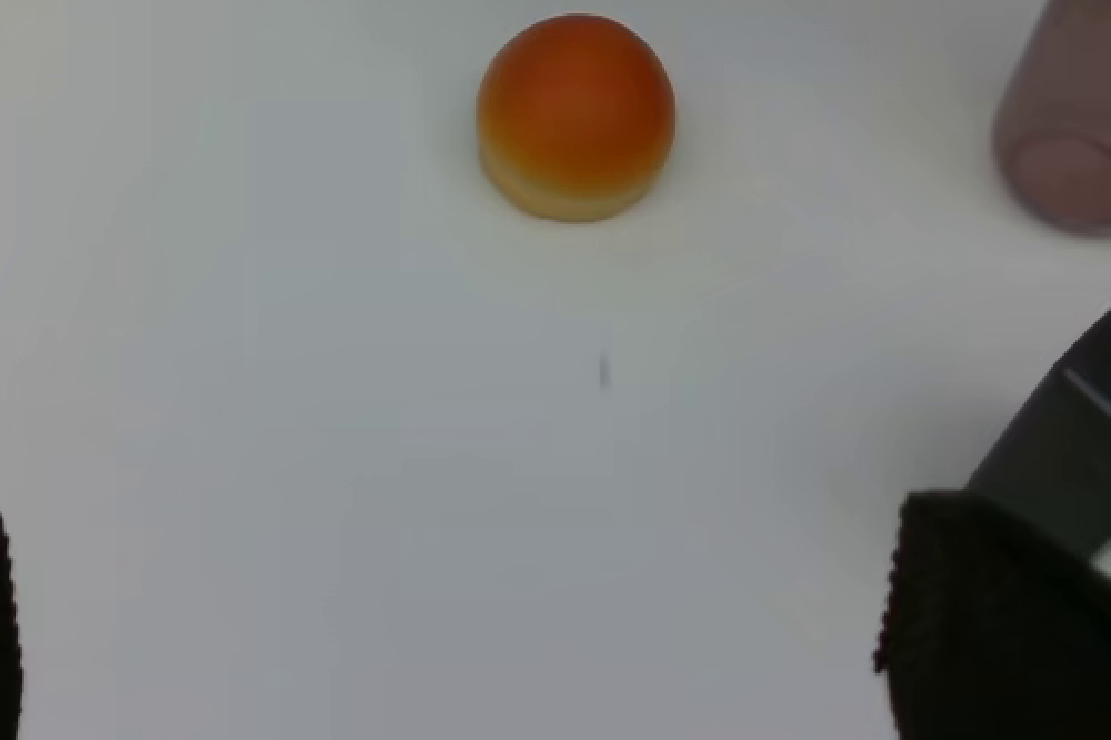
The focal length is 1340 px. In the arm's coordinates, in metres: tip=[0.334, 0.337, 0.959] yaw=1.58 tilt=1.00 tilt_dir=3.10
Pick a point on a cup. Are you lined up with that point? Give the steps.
Cup: pixel (1056, 98)
Where the gripper would land if lowered vertically: below the picture
Gap right in the picture ~ 0.208 m
Gap up in the picture ~ 0.215 m
Picture right, in the arm's axes = (cos(yaw), sin(yaw)) = (cos(1.58), sin(1.58)) = (-0.009, 1.000)
Picture up, in the arm's axes = (-sin(yaw), cos(yaw)) = (-1.000, -0.009)
Move = gap right * picture right + gap up * picture up = 0.208 * (-0.009, 1.000) + 0.215 * (-1.000, -0.009) = (-0.217, 0.206) m
Target = tip + move = (0.334, 0.337) + (-0.217, 0.206) = (0.117, 0.543) m
Length of the move = sqrt((-0.217)**2 + 0.206**2) = 0.299 m
Lined up (within 0.02 m)? 0.299 >= 0.02, so no
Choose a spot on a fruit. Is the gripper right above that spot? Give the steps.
Fruit: pixel (576, 114)
Where the gripper would land if lowered vertically: below the picture
Gap right in the picture ~ 0.065 m
Gap up in the picture ~ 0.219 m
Picture right, in the arm's axes = (cos(yaw), sin(yaw)) = (cos(1.58), sin(1.58)) = (-0.009, 1.000)
Picture up, in the arm's axes = (-sin(yaw), cos(yaw)) = (-1.000, -0.009)
Move = gap right * picture right + gap up * picture up = 0.065 * (-0.009, 1.000) + 0.219 * (-1.000, -0.009) = (-0.220, 0.063) m
Target = tip + move = (0.334, 0.337) + (-0.220, 0.063) = (0.114, 0.400) m
Length of the move = sqrt((-0.220)**2 + 0.063**2) = 0.229 m
Lined up (within 0.02 m)? 0.229 >= 0.02, so no
